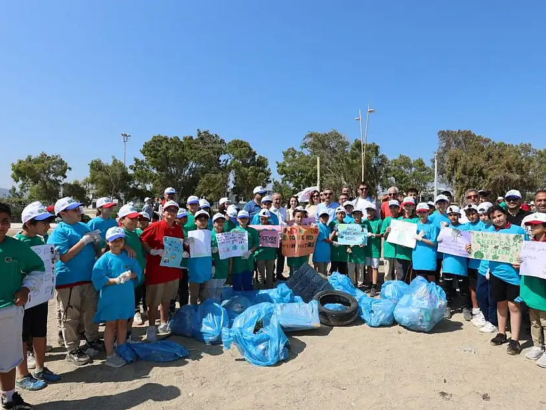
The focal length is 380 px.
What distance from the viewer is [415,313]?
520cm

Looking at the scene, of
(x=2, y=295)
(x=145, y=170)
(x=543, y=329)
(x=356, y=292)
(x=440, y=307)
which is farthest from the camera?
(x=145, y=170)

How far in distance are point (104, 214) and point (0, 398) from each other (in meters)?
2.26

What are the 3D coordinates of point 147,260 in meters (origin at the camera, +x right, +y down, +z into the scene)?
(-1.65, 0.74, 5.20)

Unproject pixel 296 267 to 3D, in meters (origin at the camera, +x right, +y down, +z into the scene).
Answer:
(0.45, 1.19, 7.24)

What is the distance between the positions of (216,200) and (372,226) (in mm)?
31494

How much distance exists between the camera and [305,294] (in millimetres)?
6470

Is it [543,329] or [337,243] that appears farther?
[337,243]

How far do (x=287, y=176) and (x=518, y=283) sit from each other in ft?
120

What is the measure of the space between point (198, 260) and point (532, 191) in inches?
1425

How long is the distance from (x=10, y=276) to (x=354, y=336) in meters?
4.00

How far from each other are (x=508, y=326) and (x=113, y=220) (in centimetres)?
583

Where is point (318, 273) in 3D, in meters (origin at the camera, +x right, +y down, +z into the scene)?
(0.82, 1.21, 6.72)

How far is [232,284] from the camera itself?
6.73 meters

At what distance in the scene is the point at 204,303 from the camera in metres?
5.38

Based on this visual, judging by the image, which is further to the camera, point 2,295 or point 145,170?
point 145,170

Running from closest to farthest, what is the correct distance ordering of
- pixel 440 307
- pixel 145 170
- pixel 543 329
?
pixel 543 329
pixel 440 307
pixel 145 170

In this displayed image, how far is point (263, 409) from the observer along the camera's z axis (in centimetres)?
356

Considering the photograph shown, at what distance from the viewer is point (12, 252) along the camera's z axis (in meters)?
3.37

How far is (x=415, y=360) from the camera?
444 cm

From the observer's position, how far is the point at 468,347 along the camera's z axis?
4.74m

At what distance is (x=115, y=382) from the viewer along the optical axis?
410cm
